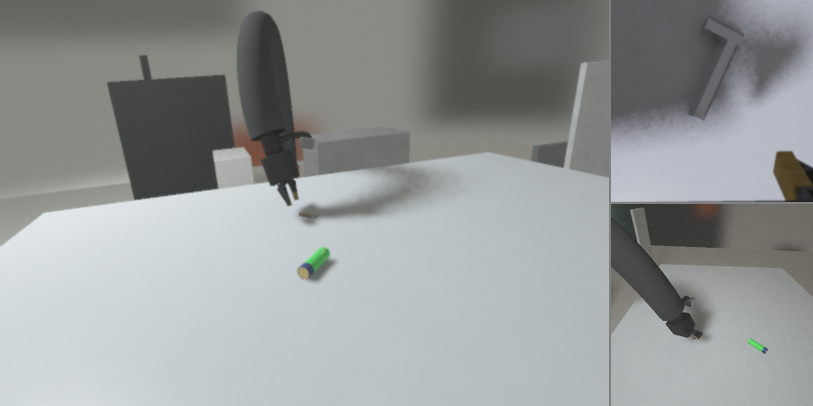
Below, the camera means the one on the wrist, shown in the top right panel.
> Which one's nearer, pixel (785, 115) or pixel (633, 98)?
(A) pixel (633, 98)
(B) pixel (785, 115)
A
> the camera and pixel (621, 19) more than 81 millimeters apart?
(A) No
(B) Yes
B
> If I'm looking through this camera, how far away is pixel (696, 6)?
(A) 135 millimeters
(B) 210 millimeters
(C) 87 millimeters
A
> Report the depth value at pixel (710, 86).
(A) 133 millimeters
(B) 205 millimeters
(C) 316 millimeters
A
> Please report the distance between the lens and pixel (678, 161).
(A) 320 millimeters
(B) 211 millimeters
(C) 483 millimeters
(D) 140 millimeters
D
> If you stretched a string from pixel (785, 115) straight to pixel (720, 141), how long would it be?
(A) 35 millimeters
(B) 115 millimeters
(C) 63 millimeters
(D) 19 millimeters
A
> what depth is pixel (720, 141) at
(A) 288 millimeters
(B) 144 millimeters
B
